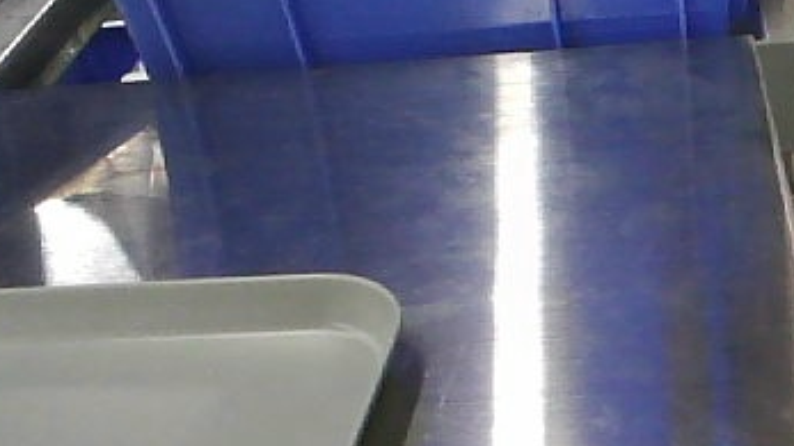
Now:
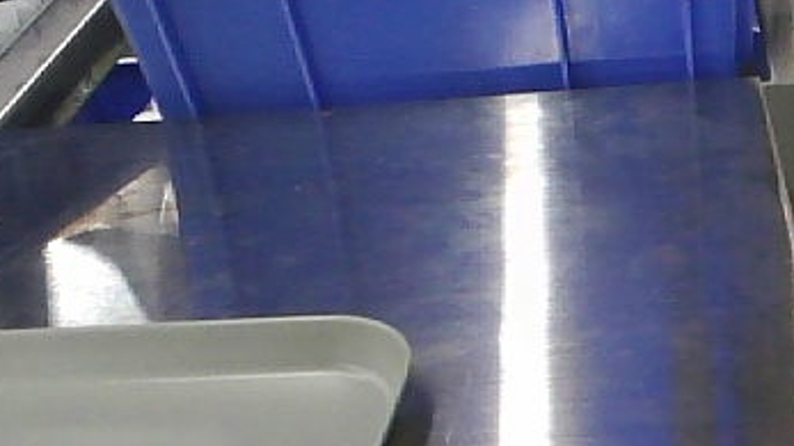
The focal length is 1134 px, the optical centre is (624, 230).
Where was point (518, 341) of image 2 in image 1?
[509, 300]
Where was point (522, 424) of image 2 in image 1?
[516, 383]
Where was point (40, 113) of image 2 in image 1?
[26, 74]
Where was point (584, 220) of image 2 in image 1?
[576, 179]
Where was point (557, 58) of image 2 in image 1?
[548, 17]
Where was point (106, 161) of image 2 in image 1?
[93, 122]
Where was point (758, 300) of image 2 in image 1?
[751, 258]
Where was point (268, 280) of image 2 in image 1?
[257, 239]
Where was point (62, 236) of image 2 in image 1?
[52, 198]
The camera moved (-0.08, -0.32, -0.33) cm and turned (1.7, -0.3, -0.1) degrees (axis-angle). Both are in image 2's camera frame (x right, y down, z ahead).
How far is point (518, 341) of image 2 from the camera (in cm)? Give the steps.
Match in image 1: (509, 300)
Lens distortion: small
Without the rotation = (509, 300) rotated by (-1.7, 0.3, 0.1) degrees = (515, 334)
Disparity in y = 334 - 341 = -7 px, too small to triangulate
Depth ~ 38.4 cm
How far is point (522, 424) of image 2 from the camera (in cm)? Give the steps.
Match in image 1: (516, 383)
Lens distortion: small
Without the rotation = (516, 383) rotated by (-1.7, 0.3, 0.1) degrees = (521, 417)
Disparity in y = 417 - 424 = -7 px, too small to triangulate
Depth ~ 34.6 cm
